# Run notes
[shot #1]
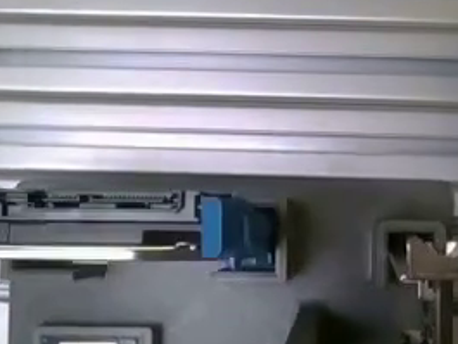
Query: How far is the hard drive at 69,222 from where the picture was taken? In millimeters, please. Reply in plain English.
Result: The camera's distance to the hard drive at 69,222 comes out to 193 millimetres.
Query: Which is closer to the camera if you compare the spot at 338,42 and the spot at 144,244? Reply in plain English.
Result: Of the spot at 338,42 and the spot at 144,244, nearest the camera position is the spot at 144,244.
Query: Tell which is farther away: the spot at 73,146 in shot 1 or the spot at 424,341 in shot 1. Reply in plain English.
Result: Between the spot at 73,146 in shot 1 and the spot at 424,341 in shot 1, the object deeper in the scene is the spot at 73,146 in shot 1.
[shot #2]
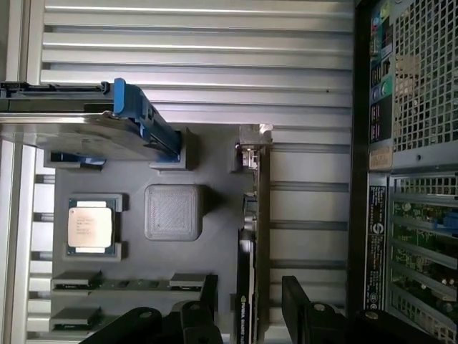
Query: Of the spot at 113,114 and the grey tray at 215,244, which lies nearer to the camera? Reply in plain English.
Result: Comparing how far the spot at 113,114 and the grey tray at 215,244 are from the camera, the nearer is the spot at 113,114.
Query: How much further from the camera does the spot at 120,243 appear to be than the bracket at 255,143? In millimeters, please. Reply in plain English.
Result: The extra depth of the spot at 120,243 over the bracket at 255,143 is 104 millimetres.
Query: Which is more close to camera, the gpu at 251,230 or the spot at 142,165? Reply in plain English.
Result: Comparing the gpu at 251,230 with the spot at 142,165, the nearer to the camera is the gpu at 251,230.
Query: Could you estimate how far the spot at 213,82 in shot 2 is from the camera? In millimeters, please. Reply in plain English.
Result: The z-distance from the camera to the spot at 213,82 in shot 2 is 293 millimetres.
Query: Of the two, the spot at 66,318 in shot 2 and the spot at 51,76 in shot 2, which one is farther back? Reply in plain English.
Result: Between the spot at 66,318 in shot 2 and the spot at 51,76 in shot 2, the object deeper in the scene is the spot at 51,76 in shot 2.
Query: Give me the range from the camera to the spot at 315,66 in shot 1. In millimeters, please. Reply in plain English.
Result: From where the picture was taken, the spot at 315,66 in shot 1 is about 343 millimetres away.
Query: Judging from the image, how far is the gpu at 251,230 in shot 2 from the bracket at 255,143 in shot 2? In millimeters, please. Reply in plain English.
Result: The estimated distance from the bracket at 255,143 in shot 2 to the gpu at 251,230 in shot 2 is 76 millimetres.
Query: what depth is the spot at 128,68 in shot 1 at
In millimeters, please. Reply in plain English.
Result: The camera's distance to the spot at 128,68 in shot 1 comes out to 359 millimetres.
